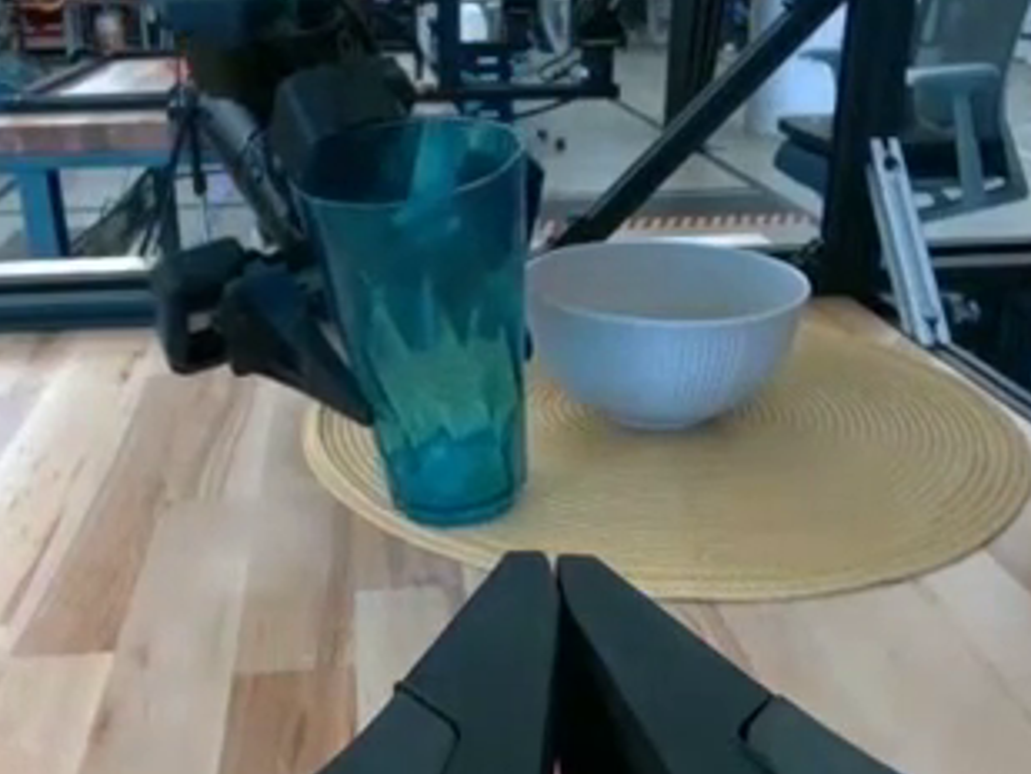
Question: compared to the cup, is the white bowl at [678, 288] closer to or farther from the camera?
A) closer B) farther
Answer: B) farther

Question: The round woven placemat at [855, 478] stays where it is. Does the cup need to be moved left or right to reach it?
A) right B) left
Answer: A) right

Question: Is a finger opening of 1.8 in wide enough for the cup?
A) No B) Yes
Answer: A) No

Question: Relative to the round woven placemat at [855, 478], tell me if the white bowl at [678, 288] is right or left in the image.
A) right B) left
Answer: B) left

